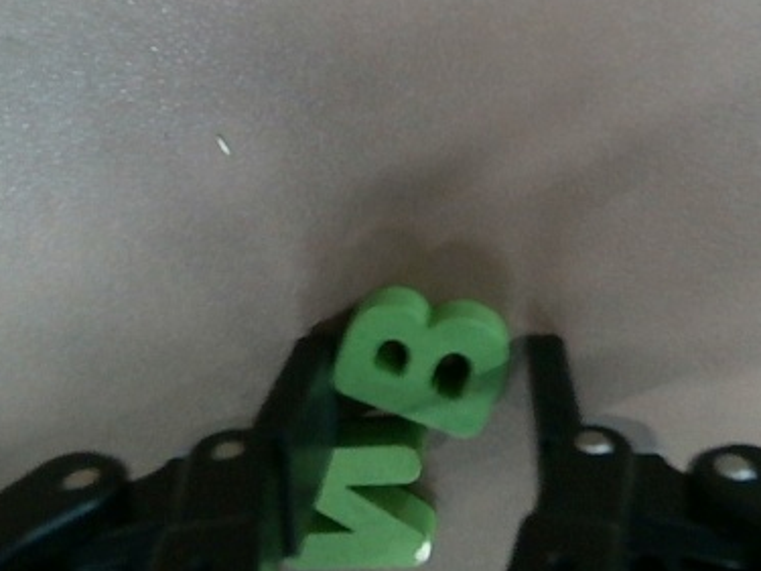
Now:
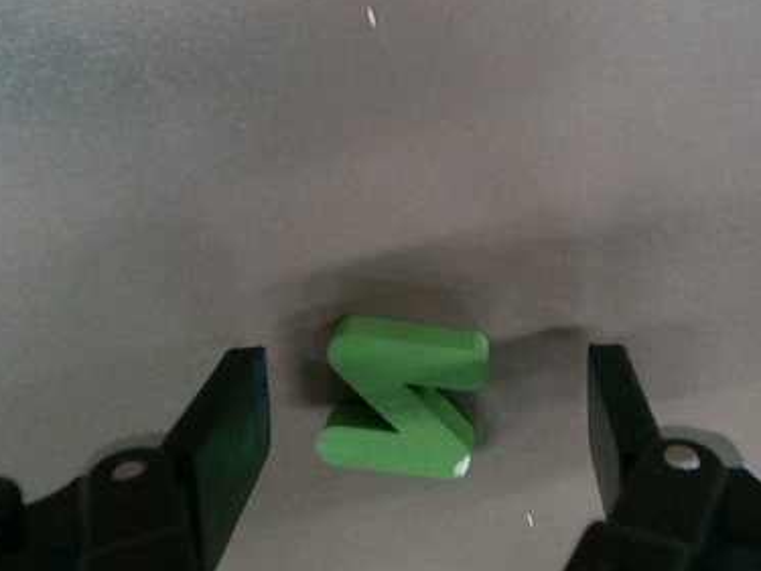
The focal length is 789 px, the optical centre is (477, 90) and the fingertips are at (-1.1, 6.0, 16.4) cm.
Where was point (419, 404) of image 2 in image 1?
[368, 504]
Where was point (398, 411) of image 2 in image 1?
[348, 513]
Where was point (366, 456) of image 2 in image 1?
[328, 557]
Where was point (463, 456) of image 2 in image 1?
[422, 542]
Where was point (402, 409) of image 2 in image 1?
[352, 510]
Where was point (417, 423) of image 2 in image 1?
[369, 521]
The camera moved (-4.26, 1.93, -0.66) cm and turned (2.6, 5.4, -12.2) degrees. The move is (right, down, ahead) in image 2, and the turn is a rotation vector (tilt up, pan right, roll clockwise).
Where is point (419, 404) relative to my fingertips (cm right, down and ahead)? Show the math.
Match in image 1: (368, 504)
Lens distortion: small
Corrected for the turn = (368, 504) rotated by (-2.6, -5.4, 12.2) degrees = (194, 519)
Parallax in x = 194 − 419 = -225 px
Pixels from centre = 194 − 477 = -283 px
Depth = (focal length × move right − pixels from centre × move ahead) / parallax = (789 × (-4.26) − (-283) × (-0.66)) / (-225) = (-3361.14 − 186.78) / (-225) = -3547.92 / (-225) = 15.8 cm
Right of the camera = (x − centre x) × depth / focal length = (419 − 477) × 15.8 / 789 = -1.2 cm
Down from the camera = (y − centre y) × depth / focal length = (404 − 90) × 15.8 / 789 = 6.3 cm
From the fingertips = (right, down, depth) − fingertips = (-1.2, 6.3, 15.8) − (-1.1, 6.0, 16.4) = (-0.1, 0.3, -0.6) cm
Would closing now pinch that exact spot? yes
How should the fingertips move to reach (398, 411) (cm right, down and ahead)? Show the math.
Match in image 1: (348, 513)
Lens distortion: small
Corrected for the turn = (348, 513) rotated by (-2.6, -5.4, 12.2) degrees = (171, 525)
Parallax in x = 171 − 398 = -227 px
Pixels from centre = 171 − 477 = -306 px
Depth = (focal length × move right − pixels from centre × move ahead) / parallax = (789 × (-4.26) − (-306) × (-0.66)) / (-227) = (-3361.14 − 201.96) / (-227) = -3563.1 / (-227) = 15.7 cm
Right of the camera = (x − centre x) × depth / focal length = (398 − 477) × 15.7 / 789 = -1.6 cm
Down from the camera = (y − centre y) × depth / focal length = (411 − 90) × 15.7 / 789 = 6.4 cm
From the fingertips = (right, down, depth) − fingertips = (-1.6, 6.4, 15.7) − (-1.1, 6.0, 16.4) = (-0.5, 0.4, -0.7) cm
Would closing now pinch that exact spot? yes
